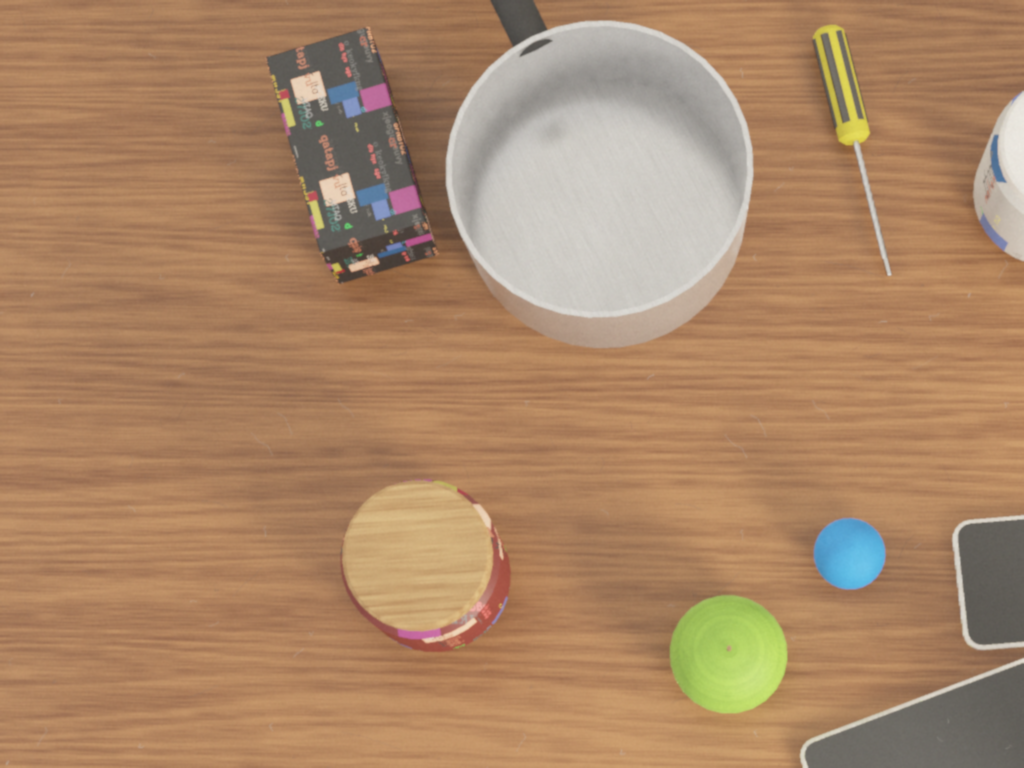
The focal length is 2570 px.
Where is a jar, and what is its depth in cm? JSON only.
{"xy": [425, 565], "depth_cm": 137.1}
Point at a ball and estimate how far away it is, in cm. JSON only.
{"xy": [849, 553], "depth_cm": 142.4}
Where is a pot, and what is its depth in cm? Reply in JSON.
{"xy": [599, 179], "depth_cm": 151.2}
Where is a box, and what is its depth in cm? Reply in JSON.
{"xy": [351, 156], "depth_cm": 144.7}
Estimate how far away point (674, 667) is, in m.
1.420
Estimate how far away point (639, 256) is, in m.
1.502
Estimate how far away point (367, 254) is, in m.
1.469
